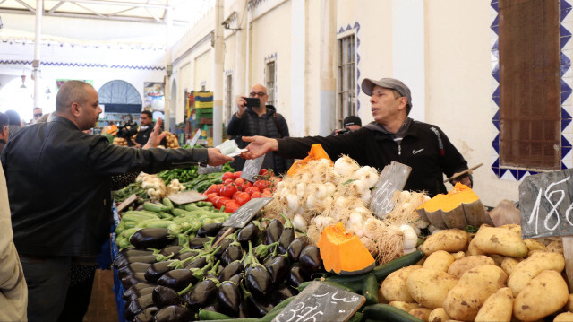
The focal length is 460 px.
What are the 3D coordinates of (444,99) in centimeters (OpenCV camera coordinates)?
(179, -70, 521)

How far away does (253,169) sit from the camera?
3971 mm

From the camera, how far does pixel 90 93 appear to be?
10.1 ft

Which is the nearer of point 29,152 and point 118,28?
point 29,152

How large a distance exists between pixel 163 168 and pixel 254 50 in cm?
929

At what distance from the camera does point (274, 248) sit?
2.09 meters

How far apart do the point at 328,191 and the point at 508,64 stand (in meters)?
2.90

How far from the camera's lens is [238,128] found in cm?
581

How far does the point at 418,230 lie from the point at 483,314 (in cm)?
72

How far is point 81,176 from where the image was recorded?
2.91 meters

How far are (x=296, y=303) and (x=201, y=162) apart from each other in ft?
6.55

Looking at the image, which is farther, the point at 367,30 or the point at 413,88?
the point at 367,30

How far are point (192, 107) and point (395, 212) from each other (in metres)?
14.3

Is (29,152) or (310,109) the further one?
(310,109)

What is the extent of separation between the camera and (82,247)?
296 centimetres

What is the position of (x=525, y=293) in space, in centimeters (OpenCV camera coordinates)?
(64, 36, 124)

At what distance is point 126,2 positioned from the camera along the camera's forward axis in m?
23.3

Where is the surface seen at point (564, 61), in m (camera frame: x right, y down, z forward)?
(2.30, -0.82, 3.82)

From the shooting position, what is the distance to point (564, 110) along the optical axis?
3859mm

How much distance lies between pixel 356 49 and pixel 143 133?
14.1ft

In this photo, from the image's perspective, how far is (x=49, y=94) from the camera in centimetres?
2380

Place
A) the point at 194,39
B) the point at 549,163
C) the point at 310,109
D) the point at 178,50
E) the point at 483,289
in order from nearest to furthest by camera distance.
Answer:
1. the point at 483,289
2. the point at 549,163
3. the point at 310,109
4. the point at 194,39
5. the point at 178,50

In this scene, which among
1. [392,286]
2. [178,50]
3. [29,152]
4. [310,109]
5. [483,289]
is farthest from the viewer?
[178,50]
